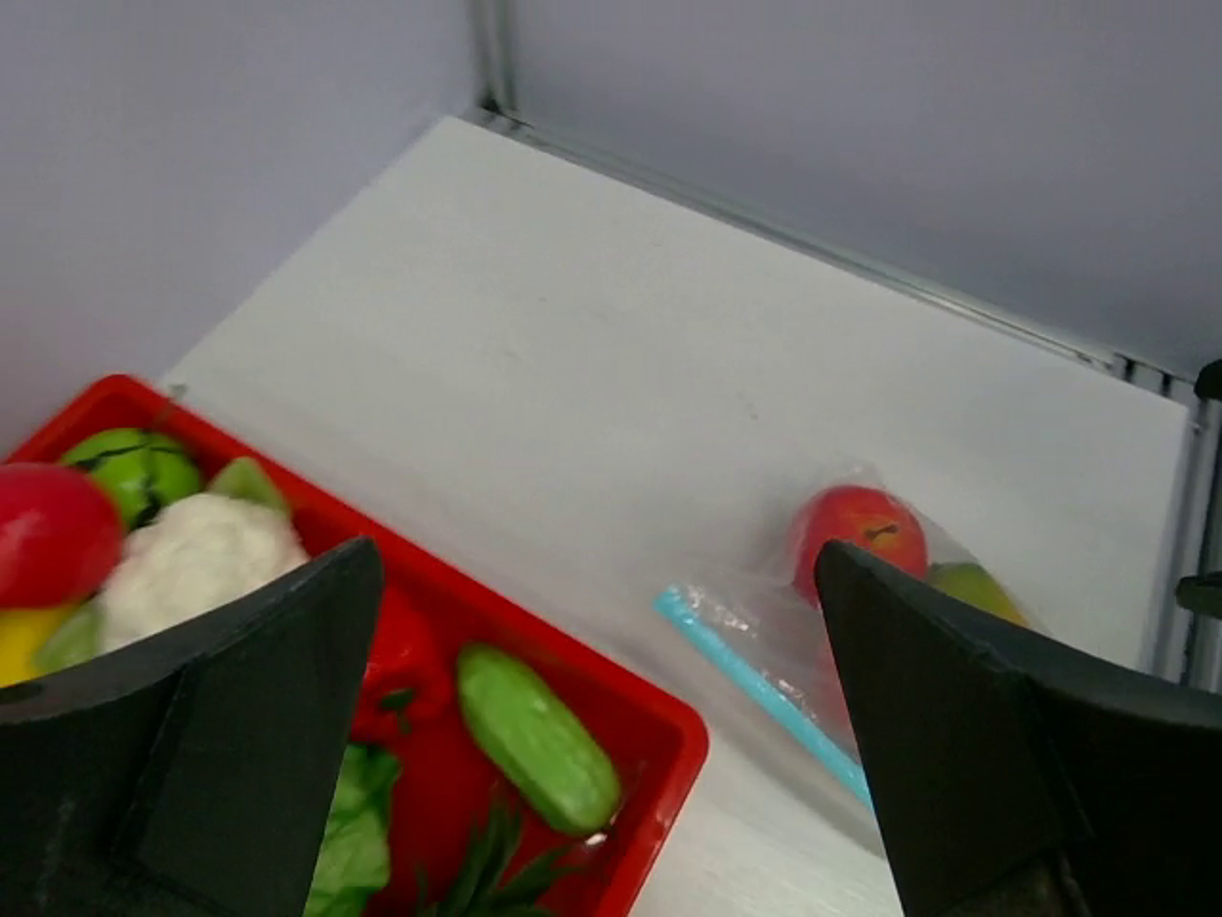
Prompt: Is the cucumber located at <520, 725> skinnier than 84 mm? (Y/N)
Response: Y.

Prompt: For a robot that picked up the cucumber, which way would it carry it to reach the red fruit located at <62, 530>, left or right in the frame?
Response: Left.

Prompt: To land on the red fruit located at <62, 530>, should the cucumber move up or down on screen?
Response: Up.

